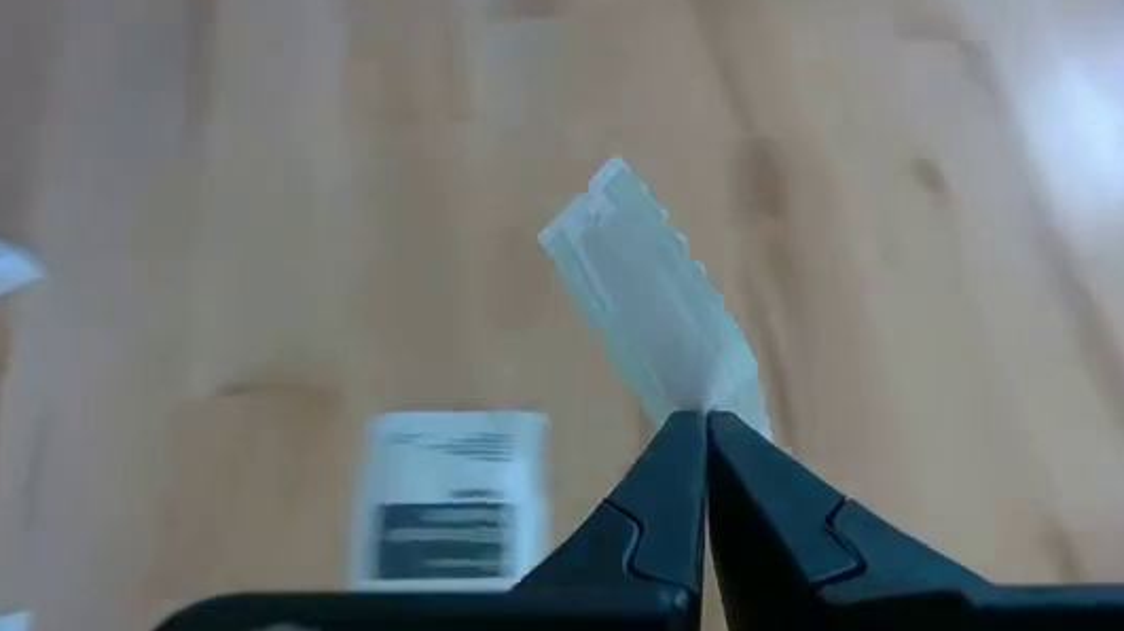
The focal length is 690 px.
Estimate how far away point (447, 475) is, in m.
0.199
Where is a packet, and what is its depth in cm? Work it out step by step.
Position in the image: (449, 498)
Opposite edges: (358, 499), (547, 499)
Size in pixels = 547 - 358 = 189 px
Physical size ~ 5.3 cm
Distance from the camera = focal length * physical size / size in pixels = 690 * 5.3 / 189 = 19.3 cm
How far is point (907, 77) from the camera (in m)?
0.284
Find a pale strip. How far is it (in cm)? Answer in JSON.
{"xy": [640, 299], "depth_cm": 11.2}
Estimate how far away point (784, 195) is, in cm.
25.2
